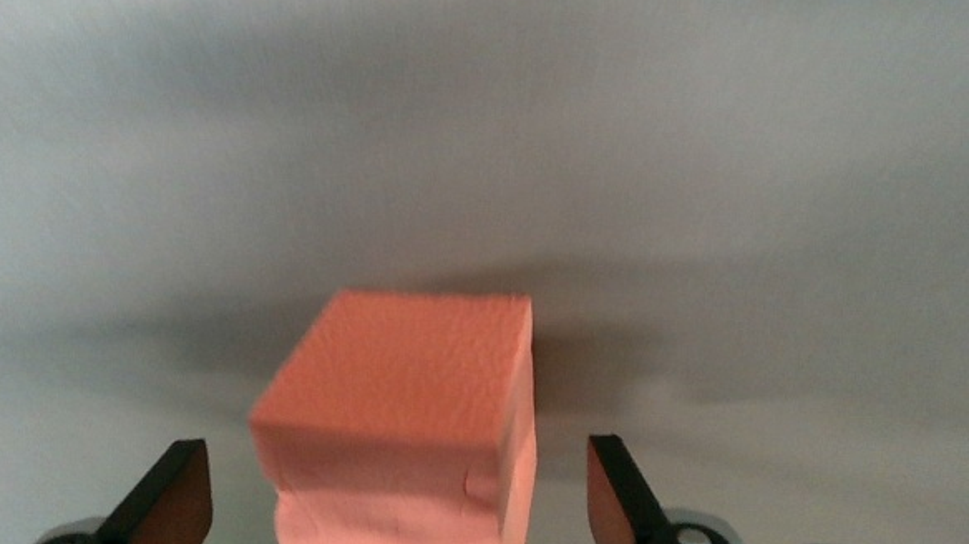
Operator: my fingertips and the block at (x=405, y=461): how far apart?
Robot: 0.9 inches.
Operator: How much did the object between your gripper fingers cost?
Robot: Can't tell from the photo.
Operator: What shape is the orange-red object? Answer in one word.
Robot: Cube
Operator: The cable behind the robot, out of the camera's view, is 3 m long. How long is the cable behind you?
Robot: The cable behind me is 3 m long.
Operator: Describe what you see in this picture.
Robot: An orange-red foam-like block sits between my two dark gripper fingers, against a plain grey surface with soft shadows.
